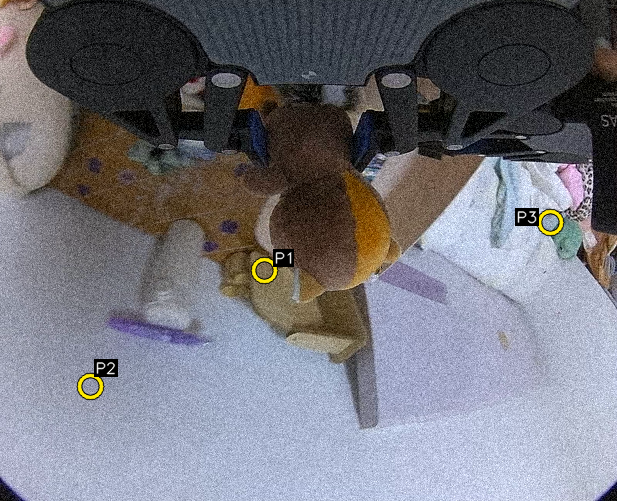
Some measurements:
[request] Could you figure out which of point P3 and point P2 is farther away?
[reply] The more distant is point P3.
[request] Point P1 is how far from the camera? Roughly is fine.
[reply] Looks like 45 cm.
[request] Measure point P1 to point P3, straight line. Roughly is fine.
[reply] About 152 cm, straight-line.
